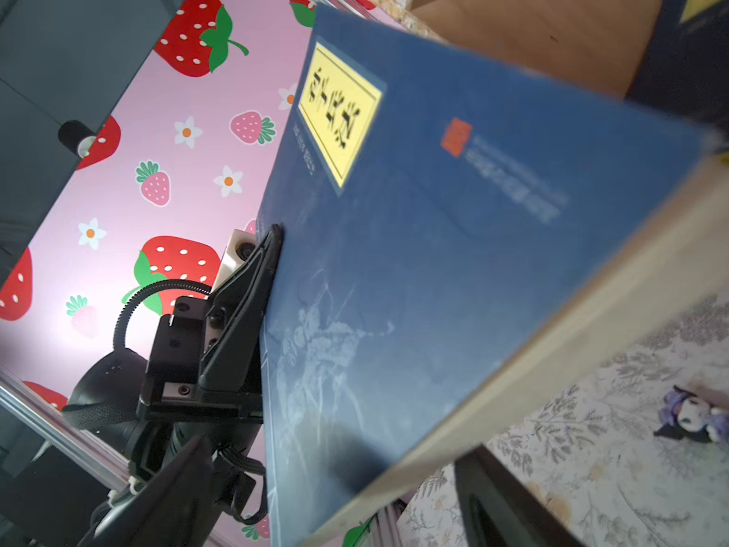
Q1. What lateral correction lines the TCP up with the small figurine (centimeters)? Answer in JSON. Use signs: + is right.
A1. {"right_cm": 32.2}

Q2. Check whether the end effector's approach axis comes within 5 centimetres of the yellow title label near (340, 100). Answer in JSON.
A2. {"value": false}

Q3. fingertips to the small figurine, forward component along the gripper's axis only (centimeters)? Answer in JSON.
A3. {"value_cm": 13.0}

Q4. how far do I still have to push forward to be even with the yellow title label near (340, 100)
(in centimeters) Answer in JSON.
A4. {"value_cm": 7.9}

